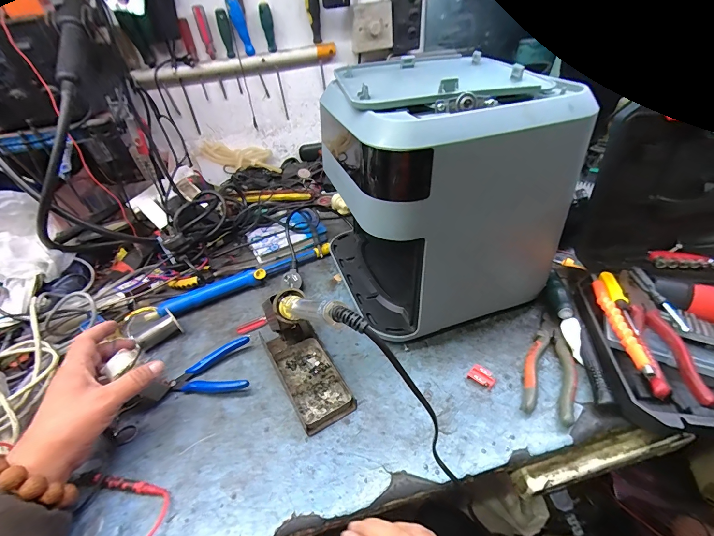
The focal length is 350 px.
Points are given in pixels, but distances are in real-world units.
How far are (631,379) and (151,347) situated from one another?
660 millimetres

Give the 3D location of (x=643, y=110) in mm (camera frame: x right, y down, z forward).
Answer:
(343, -189, 415)

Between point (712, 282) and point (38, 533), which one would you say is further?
point (712, 282)

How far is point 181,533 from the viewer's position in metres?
0.341

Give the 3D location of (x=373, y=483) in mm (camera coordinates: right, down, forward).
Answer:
(18, 226, 363)

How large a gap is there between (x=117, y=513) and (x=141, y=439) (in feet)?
0.254

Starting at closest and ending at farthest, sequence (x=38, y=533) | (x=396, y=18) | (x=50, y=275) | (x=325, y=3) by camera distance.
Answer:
(x=38, y=533) < (x=50, y=275) < (x=325, y=3) < (x=396, y=18)

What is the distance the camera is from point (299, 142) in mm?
932

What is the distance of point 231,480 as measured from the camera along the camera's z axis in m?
0.375

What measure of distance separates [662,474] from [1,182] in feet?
5.852

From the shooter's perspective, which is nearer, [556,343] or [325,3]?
[556,343]

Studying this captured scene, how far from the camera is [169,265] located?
64.0 centimetres

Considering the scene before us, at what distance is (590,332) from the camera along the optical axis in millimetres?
463

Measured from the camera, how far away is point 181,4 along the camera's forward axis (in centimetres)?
64.3

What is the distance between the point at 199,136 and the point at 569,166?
82.8 centimetres

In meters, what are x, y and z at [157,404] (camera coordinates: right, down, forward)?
(-0.261, 0.179, 0.454)

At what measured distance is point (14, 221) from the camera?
1.747 feet

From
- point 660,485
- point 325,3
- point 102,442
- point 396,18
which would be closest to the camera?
point 102,442

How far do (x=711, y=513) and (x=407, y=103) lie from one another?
141.5 cm

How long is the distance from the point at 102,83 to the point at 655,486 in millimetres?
1698

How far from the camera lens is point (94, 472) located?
0.389 meters

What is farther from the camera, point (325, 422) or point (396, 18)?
point (396, 18)

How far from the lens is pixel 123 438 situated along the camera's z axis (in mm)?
423
